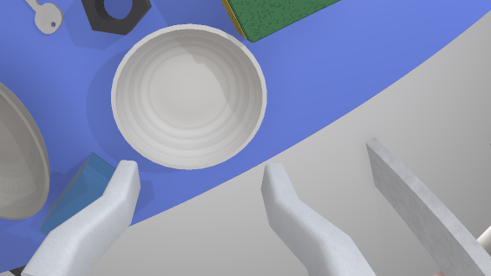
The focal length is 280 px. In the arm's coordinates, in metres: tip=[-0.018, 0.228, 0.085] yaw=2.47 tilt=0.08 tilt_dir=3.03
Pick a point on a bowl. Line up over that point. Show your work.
Bowl: at (188, 96)
Where the gripper would land: (195, 117)
Offset right in the image ≈ -0.005 m
Offset up in the image ≈ 0.016 m
Image right, in the arm's axes = (cos(yaw), sin(yaw)) = (cos(2.47), sin(2.47)) = (-0.783, 0.622)
Image up, in the arm's axes = (-sin(yaw), cos(yaw)) = (-0.622, -0.783)
Move = offset right × image right + offset up × image up = -0.005 × (-0.783, 0.622) + 0.016 × (-0.622, -0.783) = (-0.006, -0.016) m
New position = tip + move = (-0.018, 0.228) + (-0.006, -0.016) = (-0.024, 0.212) m
Length of the move = √((-0.006)² + (-0.016)²) = 0.017 m
Lined up to begin with (within 0.02 m)? 0.017 < 0.02, so yes
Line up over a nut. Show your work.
Nut: at (97, 2)
Where the gripper would land: (195, 117)
Offset right in the image ≈ -0.065 m
Offset up in the image ≈ 0.086 m
Image right, in the arm's axes = (cos(yaw), sin(yaw)) = (cos(2.47), sin(2.47)) = (-0.783, 0.622)
Image up, in the arm's axes = (-sin(yaw), cos(yaw)) = (-0.622, -0.783)
Move = offset right × image right + offset up × image up = -0.065 × (-0.783, 0.622) + 0.086 × (-0.622, -0.783) = (-0.003, -0.108) m
New position = tip + move = (-0.018, 0.228) + (-0.003, -0.108) = (-0.021, 0.120) m
Length of the move = √((-0.003)² + (-0.108)²) = 0.108 m
Lined up to begin with (within 0.02 m)? 0.108 ≥ 0.02, so no
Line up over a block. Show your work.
Block: at (79, 192)
Where the gripper would land: (195, 117)
Offset right in the image ≈ -0.094 m
Offset up in the image ≈ -0.053 m
Image right, in the arm's axes = (cos(yaw), sin(yaw)) = (cos(2.47), sin(2.47)) = (-0.783, 0.622)
Image up, in the arm's axes = (-sin(yaw), cos(yaw)) = (-0.622, -0.783)
Move = offset right × image right + offset up × image up = -0.094 × (-0.783, 0.622) + (-0.053) × (-0.622, -0.783) = (0.107, -0.017) m
New position = tip + move = (-0.018, 0.228) + (0.107, -0.017) = (0.089, 0.211) m
Length of the move = √(0.107² + (-0.017)²) = 0.108 m
Lined up to begin with (within 0.02 m)? 0.108 ≥ 0.02, so no
